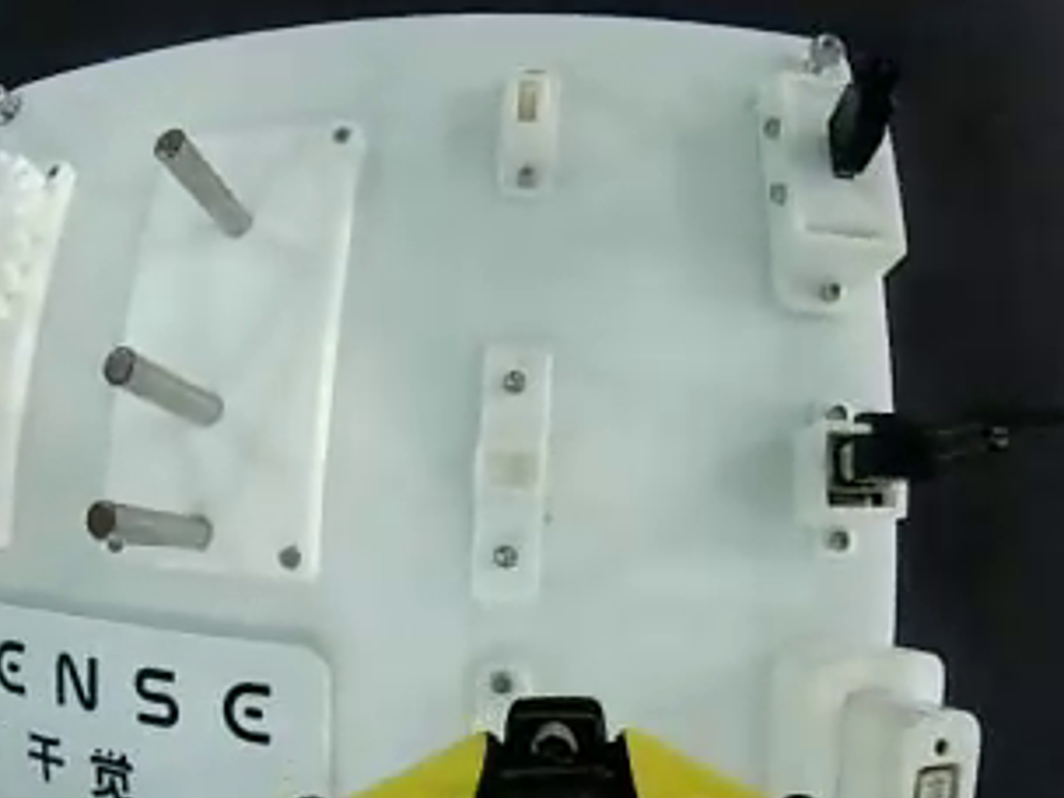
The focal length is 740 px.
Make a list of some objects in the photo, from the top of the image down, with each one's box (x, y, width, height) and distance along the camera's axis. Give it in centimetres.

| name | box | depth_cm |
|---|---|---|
| black cable connector | [826, 52, 74, 126] | 14.2 |
| metal peg | [154, 130, 98, 108] | 12.8 |
| metal peg | [102, 346, 122, 81] | 12.1 |
| metal peg | [88, 500, 126, 53] | 12.1 |

